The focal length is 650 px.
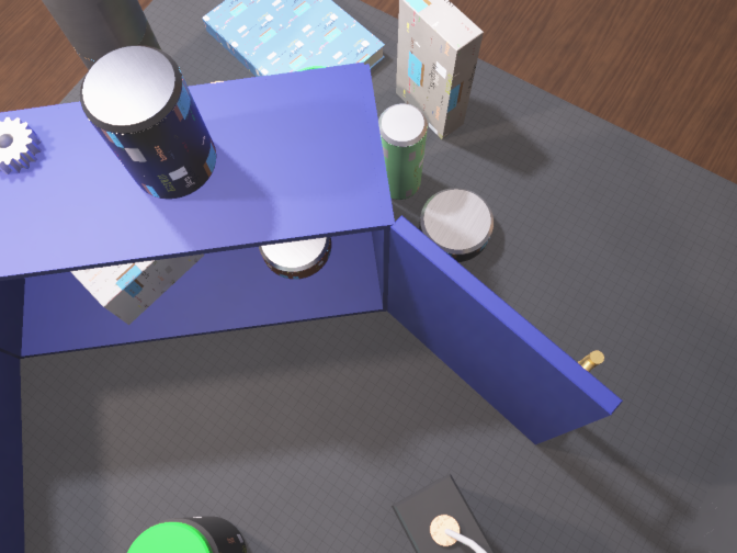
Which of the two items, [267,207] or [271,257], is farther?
[271,257]

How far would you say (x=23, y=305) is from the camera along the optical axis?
76.0 centimetres

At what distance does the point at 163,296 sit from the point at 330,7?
1.481 feet

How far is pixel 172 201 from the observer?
538mm

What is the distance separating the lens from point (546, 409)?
0.581 metres

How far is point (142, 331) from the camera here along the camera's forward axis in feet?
2.452

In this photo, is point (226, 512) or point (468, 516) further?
point (226, 512)

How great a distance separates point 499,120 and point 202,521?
0.593m

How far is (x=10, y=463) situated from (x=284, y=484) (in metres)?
0.298

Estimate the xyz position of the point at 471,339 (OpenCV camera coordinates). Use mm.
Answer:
(93, 57, 593)

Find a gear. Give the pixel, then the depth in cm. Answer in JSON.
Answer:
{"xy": [10, 146], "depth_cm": 54.0}

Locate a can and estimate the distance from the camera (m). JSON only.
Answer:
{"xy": [457, 223], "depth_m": 0.758}

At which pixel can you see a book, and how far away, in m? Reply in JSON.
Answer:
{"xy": [291, 35], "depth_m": 0.864}

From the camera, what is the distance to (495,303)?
1.653 ft

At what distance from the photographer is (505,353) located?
0.551m

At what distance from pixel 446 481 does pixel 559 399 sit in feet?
0.394

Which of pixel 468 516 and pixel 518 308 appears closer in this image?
pixel 468 516

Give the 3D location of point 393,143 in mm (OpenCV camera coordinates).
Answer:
(26, -141, 685)

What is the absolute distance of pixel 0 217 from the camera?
1.760 feet

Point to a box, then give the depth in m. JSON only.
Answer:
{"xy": [437, 61], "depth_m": 0.720}

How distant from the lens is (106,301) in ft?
2.233
